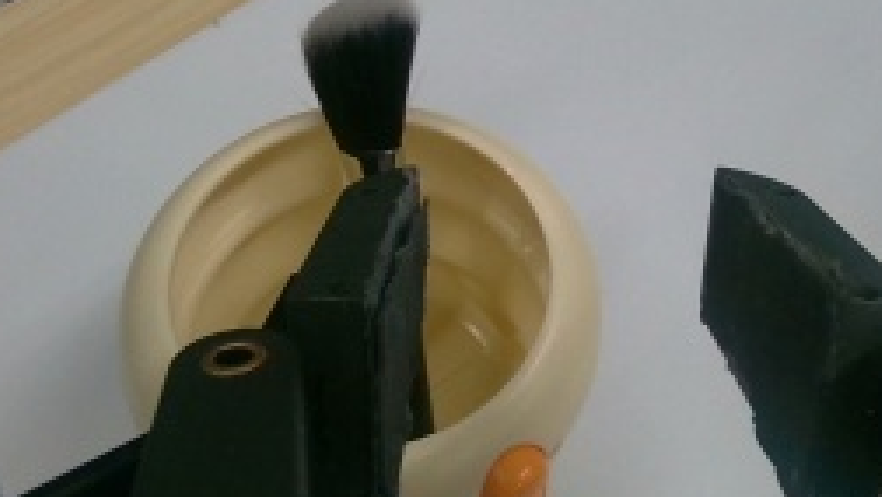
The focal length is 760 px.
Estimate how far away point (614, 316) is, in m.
0.268
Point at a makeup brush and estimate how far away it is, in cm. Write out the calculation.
Position in the image: (362, 29)
Opposite edges: (313, 82), (407, 82)
Size in the image = 407 - 313 = 94 px
Real size: about 2.0 cm
Distance from the camera = focal length * real size / size in the image = 760 * 2.0 / 94 = 16.2 cm
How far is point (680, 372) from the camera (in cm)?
25.8
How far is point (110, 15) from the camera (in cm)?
35.8
